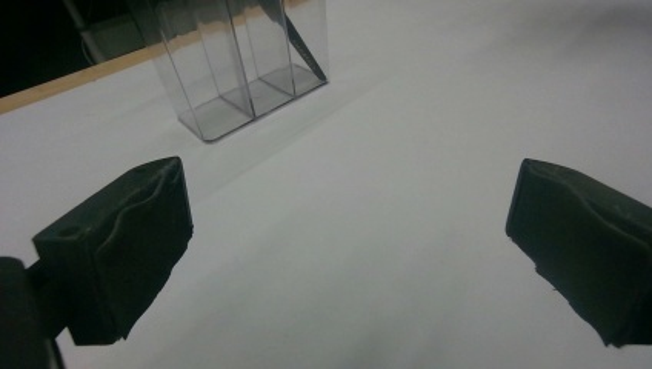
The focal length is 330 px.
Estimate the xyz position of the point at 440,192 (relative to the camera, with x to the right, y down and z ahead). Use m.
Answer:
(0.068, 0.005, 0.196)

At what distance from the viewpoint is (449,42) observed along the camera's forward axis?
1.153 ft

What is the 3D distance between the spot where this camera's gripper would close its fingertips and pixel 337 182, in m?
0.097

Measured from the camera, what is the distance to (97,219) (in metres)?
0.062

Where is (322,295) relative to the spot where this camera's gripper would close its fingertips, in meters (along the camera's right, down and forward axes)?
(-0.012, 0.045, 0.042)

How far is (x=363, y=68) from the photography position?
320 millimetres

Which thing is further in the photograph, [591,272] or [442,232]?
[442,232]

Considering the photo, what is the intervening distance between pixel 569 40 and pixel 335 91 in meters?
0.251

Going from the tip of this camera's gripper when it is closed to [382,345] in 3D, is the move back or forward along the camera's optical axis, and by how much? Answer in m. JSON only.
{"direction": "forward", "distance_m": 0.024}

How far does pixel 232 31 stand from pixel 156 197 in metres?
0.176

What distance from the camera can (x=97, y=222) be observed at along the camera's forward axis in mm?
61

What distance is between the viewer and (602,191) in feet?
0.221

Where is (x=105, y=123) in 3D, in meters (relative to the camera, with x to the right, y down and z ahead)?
(-0.186, -0.051, 0.281)

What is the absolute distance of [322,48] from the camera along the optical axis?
279 mm

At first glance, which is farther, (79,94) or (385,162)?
(79,94)

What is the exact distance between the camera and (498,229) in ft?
0.568

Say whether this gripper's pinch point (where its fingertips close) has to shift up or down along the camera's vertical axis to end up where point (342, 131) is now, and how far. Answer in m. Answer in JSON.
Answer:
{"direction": "up", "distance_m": 0.045}

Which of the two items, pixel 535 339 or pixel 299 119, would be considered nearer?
pixel 535 339

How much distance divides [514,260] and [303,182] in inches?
4.83

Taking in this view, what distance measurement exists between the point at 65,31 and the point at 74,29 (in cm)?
5.6

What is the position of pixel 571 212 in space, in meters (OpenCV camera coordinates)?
(0.051, 0.006, 0.068)

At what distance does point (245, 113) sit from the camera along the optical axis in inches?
10.01

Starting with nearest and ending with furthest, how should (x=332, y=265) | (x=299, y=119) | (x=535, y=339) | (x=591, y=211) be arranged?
(x=591, y=211), (x=535, y=339), (x=332, y=265), (x=299, y=119)

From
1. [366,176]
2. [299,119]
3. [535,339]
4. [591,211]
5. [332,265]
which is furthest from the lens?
[299,119]

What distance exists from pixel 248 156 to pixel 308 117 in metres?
0.060

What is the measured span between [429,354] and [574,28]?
1.307 feet

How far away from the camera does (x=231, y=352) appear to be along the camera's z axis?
0.455ft
